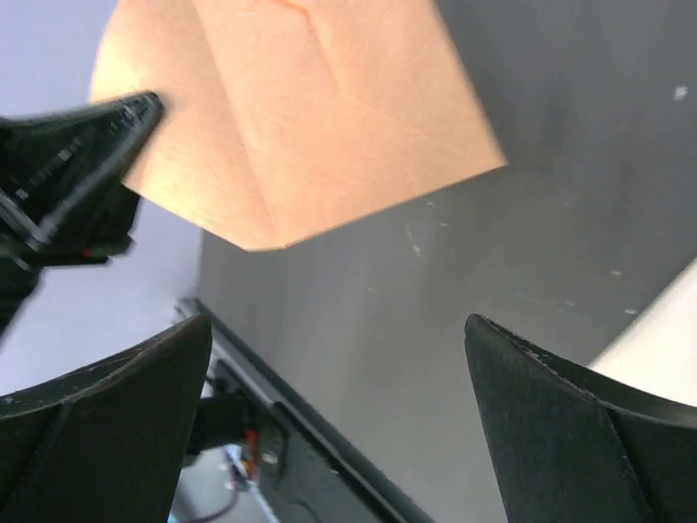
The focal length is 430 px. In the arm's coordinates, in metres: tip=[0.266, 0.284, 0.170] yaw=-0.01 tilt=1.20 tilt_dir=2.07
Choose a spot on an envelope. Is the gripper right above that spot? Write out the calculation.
Envelope: at (305, 109)
Where the gripper would land: (549, 315)
Offset right in the picture ≈ -0.046 m
Offset up in the picture ≈ 0.099 m
Picture right, in the arm's axes = (cos(yaw), sin(yaw)) = (cos(-0.01), sin(-0.01)) = (1.000, -0.010)
Picture up, in the arm's axes = (-sin(yaw), cos(yaw)) = (0.010, 1.000)
Move = offset right × picture right + offset up × picture up = -0.046 × (1.000, -0.010) + 0.099 × (0.010, 1.000) = (-0.045, 0.099) m
Target = tip + move = (0.266, 0.284) + (-0.045, 0.099) = (0.221, 0.383) m
Distance to move = √((-0.045)² + 0.099²) = 0.109 m
Lined up (within 0.02 m)? 0.109 ≥ 0.02, so no
